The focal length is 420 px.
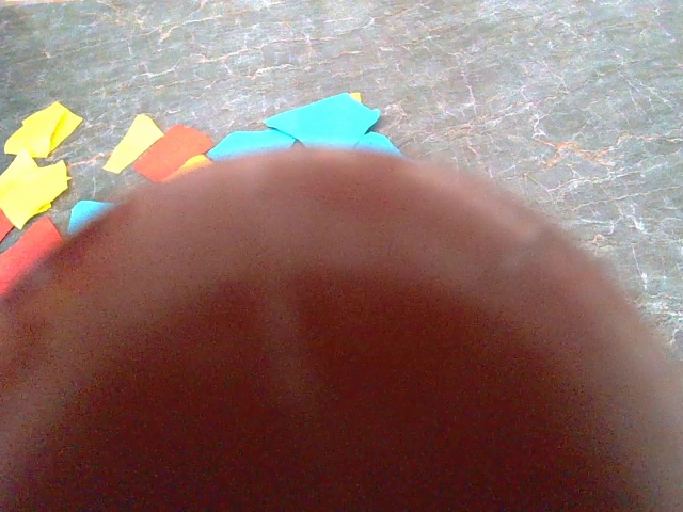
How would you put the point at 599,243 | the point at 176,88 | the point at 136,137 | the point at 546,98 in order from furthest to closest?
1. the point at 176,88
2. the point at 136,137
3. the point at 546,98
4. the point at 599,243

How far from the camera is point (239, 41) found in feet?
1.43

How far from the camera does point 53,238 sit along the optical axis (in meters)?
0.34

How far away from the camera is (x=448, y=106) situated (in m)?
0.36

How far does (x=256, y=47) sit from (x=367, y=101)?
14.6 centimetres

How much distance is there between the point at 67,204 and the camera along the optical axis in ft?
1.19

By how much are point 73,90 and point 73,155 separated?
0.313ft

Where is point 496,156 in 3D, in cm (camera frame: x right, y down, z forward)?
(11.9, -7.6, 32.8)

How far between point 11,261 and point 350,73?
1.098 feet

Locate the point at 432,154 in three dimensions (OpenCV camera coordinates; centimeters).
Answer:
(7.0, -8.0, 33.7)

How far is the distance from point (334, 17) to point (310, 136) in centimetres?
16.6

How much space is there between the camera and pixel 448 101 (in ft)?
1.18

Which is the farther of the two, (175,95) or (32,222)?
(175,95)

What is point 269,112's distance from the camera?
0.38 meters

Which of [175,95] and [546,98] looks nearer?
[546,98]

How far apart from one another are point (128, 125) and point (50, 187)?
0.292ft

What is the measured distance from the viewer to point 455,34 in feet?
1.31

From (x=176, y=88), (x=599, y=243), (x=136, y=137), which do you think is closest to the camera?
(x=599, y=243)

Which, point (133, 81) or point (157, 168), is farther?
point (133, 81)

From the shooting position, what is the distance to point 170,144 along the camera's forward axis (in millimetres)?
378

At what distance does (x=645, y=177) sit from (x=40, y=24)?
2.156ft

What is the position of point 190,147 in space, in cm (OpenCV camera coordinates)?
(-13.9, -9.4, 37.3)

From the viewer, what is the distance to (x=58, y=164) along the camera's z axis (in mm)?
383
